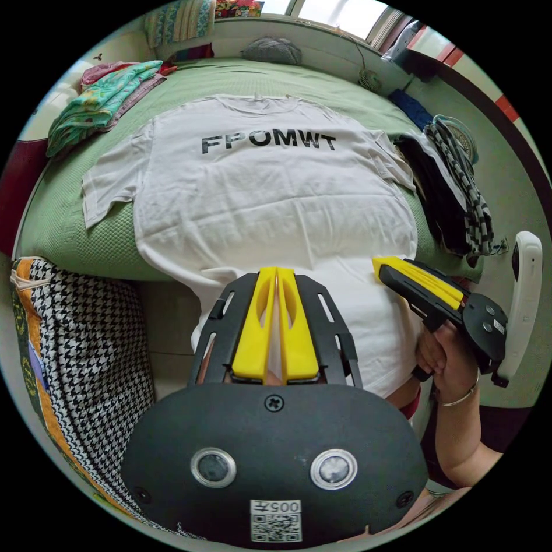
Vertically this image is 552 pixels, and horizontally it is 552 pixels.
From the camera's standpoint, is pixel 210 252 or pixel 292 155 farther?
pixel 292 155

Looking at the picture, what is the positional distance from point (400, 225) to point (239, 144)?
1.289ft

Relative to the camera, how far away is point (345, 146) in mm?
323

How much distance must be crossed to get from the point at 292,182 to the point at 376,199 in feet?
0.64

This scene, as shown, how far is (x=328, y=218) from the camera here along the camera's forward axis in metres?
0.28

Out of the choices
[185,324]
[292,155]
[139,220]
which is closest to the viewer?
[139,220]

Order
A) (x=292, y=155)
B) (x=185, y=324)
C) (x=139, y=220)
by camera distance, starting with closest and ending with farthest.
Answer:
(x=139, y=220) → (x=292, y=155) → (x=185, y=324)

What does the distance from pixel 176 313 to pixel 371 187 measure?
0.83 metres

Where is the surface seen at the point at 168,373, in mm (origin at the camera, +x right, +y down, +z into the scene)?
(-513, 463, 593)

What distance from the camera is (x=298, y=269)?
11.16 inches

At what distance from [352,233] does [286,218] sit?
131 mm

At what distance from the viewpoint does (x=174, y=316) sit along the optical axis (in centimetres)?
63.9

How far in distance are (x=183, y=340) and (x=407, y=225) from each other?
0.90 m

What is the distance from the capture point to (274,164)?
27.4 centimetres

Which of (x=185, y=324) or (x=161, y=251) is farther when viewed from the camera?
(x=185, y=324)

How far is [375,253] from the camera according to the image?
30.3 cm

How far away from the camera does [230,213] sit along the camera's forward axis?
0.25 metres

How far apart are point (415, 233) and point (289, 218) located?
325 millimetres

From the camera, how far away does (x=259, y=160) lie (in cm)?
27.0

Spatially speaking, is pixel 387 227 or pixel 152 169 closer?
pixel 152 169

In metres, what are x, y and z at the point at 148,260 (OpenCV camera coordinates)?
(-0.215, -0.028, 0.228)

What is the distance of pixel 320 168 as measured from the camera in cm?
29.0

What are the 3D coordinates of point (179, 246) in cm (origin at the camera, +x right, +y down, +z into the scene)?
(-15.9, -5.0, 24.2)
